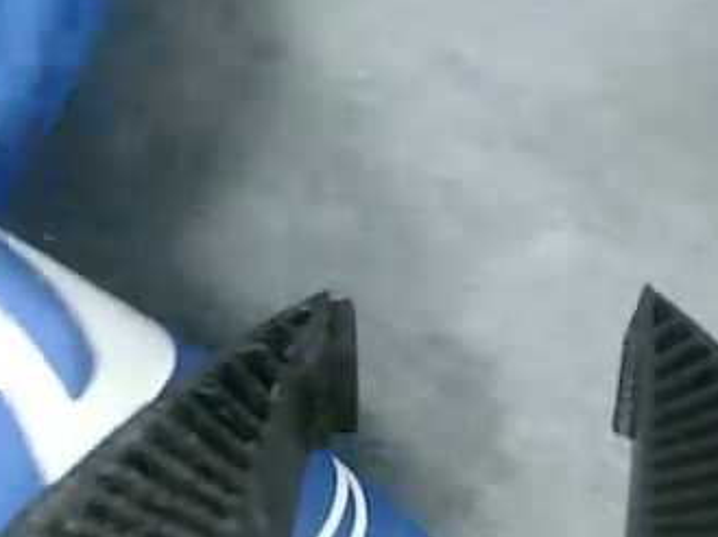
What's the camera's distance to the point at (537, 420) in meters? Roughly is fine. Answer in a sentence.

The camera is separated from the point at (537, 420) by 0.19 m.

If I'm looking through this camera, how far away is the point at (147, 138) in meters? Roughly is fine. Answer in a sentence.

The estimated depth of the point at (147, 138) from the camera is 0.18 m.

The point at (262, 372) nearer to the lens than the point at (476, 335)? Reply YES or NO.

YES.

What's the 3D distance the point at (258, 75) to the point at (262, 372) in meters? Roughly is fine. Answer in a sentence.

Taking depth into account, the point at (258, 75) and the point at (262, 372) are 0.07 m apart.

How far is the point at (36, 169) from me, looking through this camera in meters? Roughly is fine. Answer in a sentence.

Relative to the camera, the point at (36, 169) sits at a depth of 0.18 m.

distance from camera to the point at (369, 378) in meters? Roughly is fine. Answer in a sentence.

The distance from the camera to the point at (369, 378) is 0.19 m.

